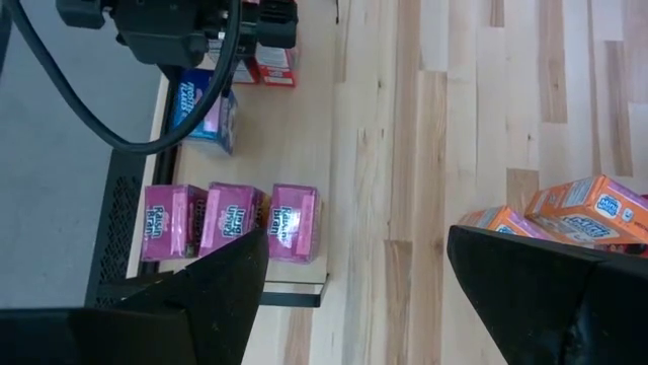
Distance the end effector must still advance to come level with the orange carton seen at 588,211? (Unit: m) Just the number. 0.225
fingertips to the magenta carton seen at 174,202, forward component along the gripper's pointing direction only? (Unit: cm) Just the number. 19.8
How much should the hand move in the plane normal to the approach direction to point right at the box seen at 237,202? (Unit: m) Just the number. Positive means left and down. (0.098, 0.068)
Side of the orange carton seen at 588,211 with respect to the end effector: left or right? right
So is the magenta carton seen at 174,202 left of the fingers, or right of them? left
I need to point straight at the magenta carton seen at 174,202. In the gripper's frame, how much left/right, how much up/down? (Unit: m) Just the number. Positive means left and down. (0.160, 0.069)
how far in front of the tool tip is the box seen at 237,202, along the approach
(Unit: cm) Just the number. 19.7
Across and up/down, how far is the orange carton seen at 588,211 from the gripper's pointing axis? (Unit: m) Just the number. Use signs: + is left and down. (-0.273, 0.091)
